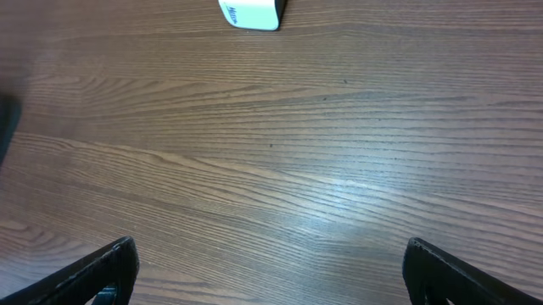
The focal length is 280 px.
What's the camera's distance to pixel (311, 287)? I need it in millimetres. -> 327 mm
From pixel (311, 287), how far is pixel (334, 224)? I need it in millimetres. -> 79 mm
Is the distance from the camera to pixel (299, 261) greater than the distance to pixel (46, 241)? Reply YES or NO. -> NO
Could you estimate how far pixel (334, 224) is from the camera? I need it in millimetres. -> 335 mm
